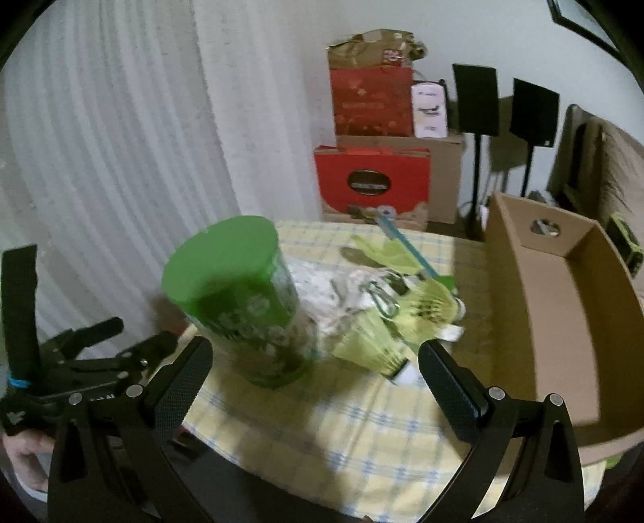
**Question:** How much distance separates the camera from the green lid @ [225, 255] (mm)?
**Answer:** I'd estimate 175 millimetres.

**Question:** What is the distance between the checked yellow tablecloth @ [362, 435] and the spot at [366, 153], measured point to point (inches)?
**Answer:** The distance is about 23.2 inches.

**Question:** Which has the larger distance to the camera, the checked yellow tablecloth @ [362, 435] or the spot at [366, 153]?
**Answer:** That would be the spot at [366, 153].

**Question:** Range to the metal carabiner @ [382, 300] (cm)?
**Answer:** It's about 24.6 centimetres away.

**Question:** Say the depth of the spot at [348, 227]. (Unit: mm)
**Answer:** 428 millimetres from the camera.

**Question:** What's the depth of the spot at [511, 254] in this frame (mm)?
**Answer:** Roughly 209 millimetres.

